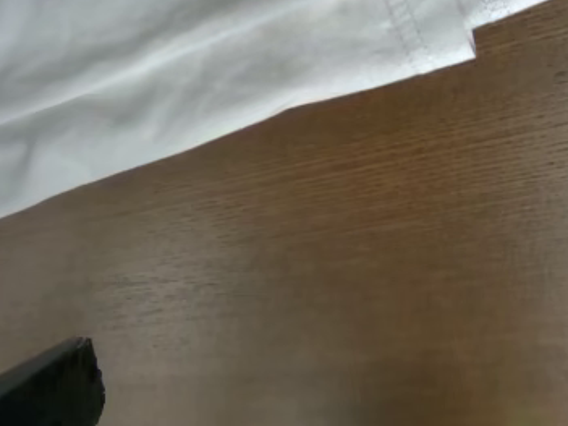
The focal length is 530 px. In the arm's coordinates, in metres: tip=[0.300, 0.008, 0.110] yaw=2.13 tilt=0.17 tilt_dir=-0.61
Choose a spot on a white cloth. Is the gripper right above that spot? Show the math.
White cloth: at (104, 21)
Going straight down, the gripper lands at: (392, 116)
Offset right in the image ≈ -0.111 m
Offset up in the image ≈ 0.032 m
Image right, in the arm's axes = (cos(yaw), sin(yaw)) = (cos(2.13), sin(2.13)) = (-0.531, 0.848)
Image up, in the arm's axes = (-sin(yaw), cos(yaw)) = (-0.848, -0.531)
Move = offset right × image right + offset up × image up = -0.111 × (-0.531, 0.848) + 0.032 × (-0.848, -0.531) = (0.032, -0.111) m
Goal = tip + move = (0.300, 0.008) + (0.032, -0.111) = (0.332, -0.103) m
Distance to move = √(0.032² + (-0.111)²) = 0.116 m
Lined up (within 0.02 m)? 0.116 ≥ 0.02, so no
